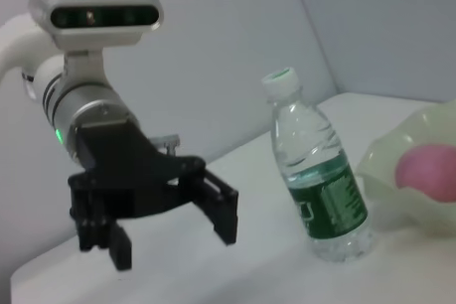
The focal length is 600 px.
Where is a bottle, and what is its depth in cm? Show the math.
Location: (310, 155)
Opposite edges: (276, 72), (351, 259)
Span in the image = sqrt((351 - 276)^2 + (259 - 72)^2) = 201 px
Physical span: about 18.0 cm
Distance from the camera = focal length * physical span / span in the image = 600 * 18.0 / 201 = 53.7 cm
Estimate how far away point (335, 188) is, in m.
0.512
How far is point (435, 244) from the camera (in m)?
0.510
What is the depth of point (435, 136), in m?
0.620
